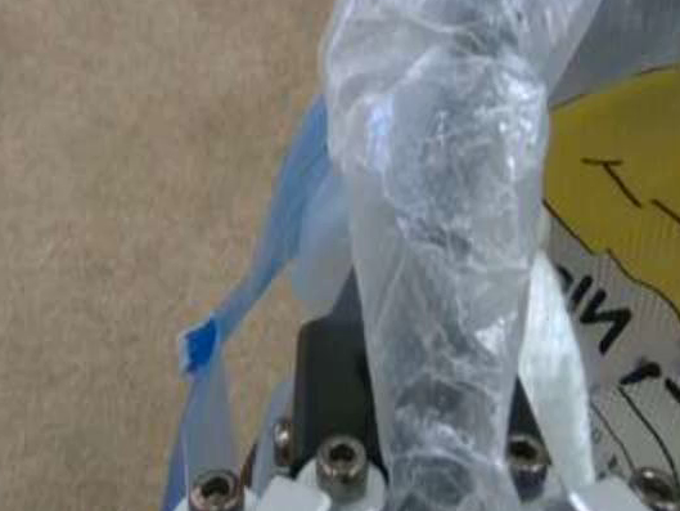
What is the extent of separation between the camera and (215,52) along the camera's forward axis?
655 mm

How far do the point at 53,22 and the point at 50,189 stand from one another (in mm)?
169

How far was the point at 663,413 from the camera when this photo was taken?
0.251 metres

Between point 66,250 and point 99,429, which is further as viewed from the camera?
point 66,250

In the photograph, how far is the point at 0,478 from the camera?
0.410 meters

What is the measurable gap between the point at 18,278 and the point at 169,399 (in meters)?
0.143

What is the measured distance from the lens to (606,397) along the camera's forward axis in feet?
0.877

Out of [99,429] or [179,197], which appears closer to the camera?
[99,429]

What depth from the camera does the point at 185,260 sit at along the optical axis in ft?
1.721

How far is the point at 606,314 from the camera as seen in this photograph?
0.827 feet

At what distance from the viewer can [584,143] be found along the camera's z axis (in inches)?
8.00

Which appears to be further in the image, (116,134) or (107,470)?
(116,134)

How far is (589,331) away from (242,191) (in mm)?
374

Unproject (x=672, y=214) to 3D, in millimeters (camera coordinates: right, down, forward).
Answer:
(113, -10, 212)

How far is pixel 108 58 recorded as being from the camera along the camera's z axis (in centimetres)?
62.2

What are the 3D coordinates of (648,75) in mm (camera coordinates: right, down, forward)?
(88, -38, 180)

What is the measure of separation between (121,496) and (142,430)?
1.54 inches

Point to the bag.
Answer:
(449,234)
